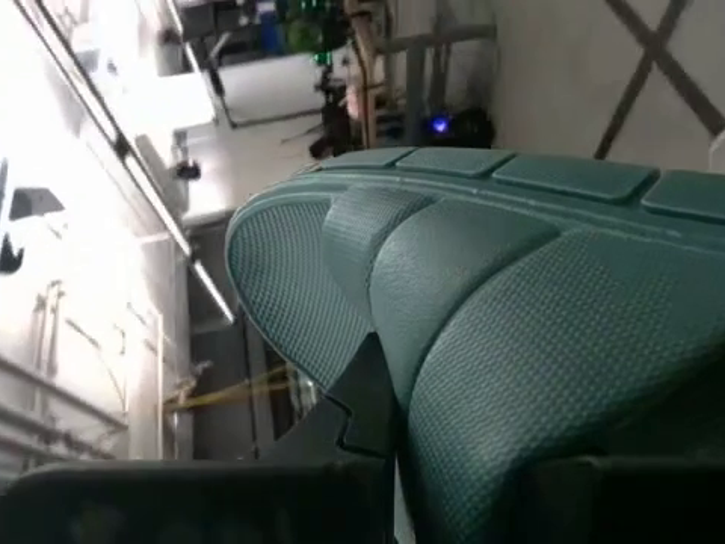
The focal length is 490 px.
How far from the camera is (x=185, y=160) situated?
4842 millimetres

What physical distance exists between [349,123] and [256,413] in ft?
9.228

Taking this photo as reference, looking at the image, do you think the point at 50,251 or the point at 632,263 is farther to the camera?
the point at 50,251

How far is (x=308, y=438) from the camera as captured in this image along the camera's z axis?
0.061 metres

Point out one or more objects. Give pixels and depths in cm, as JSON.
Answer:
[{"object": "ribbed strap", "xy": [491, 319], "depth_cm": 7.1}]

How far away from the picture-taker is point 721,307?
65mm

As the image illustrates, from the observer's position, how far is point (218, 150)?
190.06 inches

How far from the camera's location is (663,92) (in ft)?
5.844

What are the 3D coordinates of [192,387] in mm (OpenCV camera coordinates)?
(-1636, 1112, 4761)

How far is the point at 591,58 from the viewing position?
2.170 meters

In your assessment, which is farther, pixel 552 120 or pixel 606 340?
pixel 552 120

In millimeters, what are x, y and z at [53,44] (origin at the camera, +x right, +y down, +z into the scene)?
(-1456, -1071, 2302)

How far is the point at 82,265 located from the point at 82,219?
32.2cm

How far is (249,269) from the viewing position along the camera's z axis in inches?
5.62

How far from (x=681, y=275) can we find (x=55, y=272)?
376.0 cm

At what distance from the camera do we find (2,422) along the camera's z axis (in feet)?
8.008

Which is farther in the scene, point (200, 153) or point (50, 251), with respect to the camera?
point (200, 153)

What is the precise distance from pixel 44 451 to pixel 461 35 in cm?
342.4
